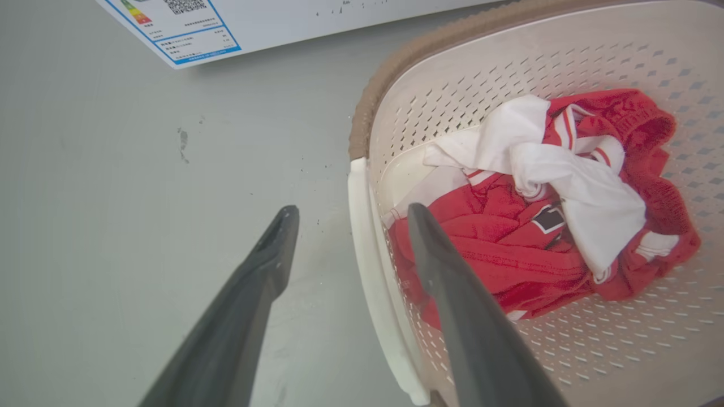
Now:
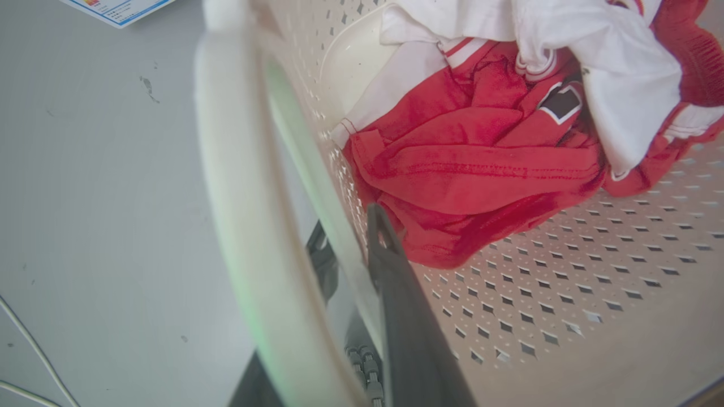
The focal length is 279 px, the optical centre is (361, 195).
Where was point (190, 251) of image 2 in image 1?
[151, 358]
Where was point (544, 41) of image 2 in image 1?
moved
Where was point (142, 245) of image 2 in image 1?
[101, 334]
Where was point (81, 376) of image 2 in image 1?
out of view
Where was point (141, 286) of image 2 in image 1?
[81, 388]
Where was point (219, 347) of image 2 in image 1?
out of view
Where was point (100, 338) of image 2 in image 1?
out of view
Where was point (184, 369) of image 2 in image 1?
out of view
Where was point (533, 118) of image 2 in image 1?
moved
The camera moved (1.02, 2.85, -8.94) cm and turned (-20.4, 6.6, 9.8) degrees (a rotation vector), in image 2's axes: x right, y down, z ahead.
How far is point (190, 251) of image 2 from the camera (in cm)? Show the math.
Match in image 1: (151, 358)
Lens distortion: too large to triangulate
Estimated depth ≈ 42.7 cm
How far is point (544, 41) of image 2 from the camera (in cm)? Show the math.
Match in image 1: it moved, so can't triangulate
Estimated depth ≈ 16.7 cm
